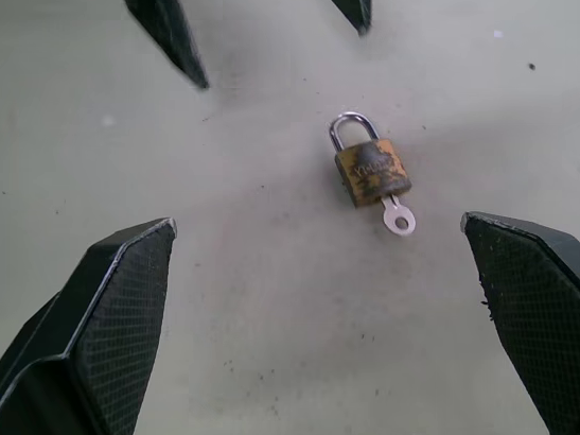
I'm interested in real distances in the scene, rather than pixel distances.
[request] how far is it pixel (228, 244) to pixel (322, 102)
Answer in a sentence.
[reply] The actual distance between pixel (228, 244) and pixel (322, 102) is close to 3 inches.
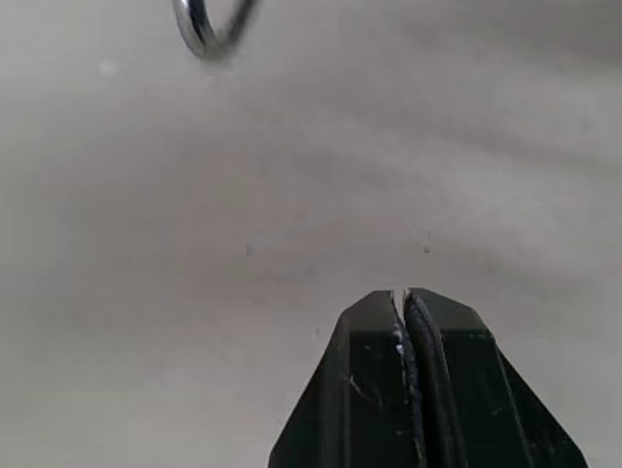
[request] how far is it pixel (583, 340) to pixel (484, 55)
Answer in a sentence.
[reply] The actual distance between pixel (583, 340) and pixel (484, 55) is close to 5 inches.
